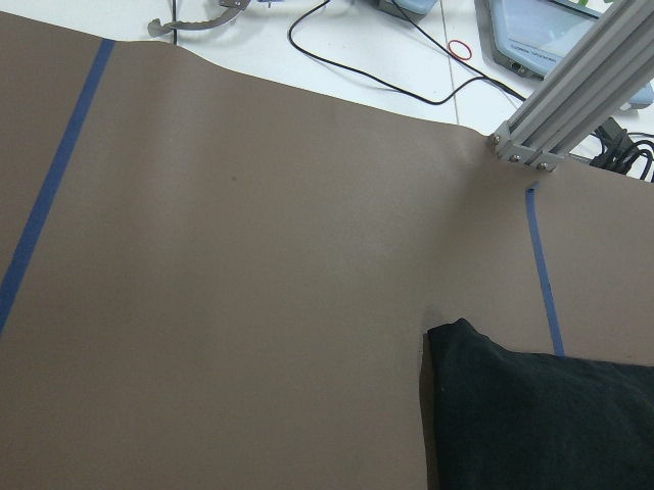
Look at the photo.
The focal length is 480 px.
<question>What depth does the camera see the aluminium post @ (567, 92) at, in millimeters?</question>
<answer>397</answer>
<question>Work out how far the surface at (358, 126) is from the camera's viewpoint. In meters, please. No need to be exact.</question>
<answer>0.44</answer>
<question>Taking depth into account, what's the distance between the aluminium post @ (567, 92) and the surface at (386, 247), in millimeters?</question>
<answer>201</answer>
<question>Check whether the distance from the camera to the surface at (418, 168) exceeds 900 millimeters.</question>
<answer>Nope</answer>
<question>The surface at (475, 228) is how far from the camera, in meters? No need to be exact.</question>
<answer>0.42</answer>
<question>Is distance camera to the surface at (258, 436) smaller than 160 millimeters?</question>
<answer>Nope</answer>
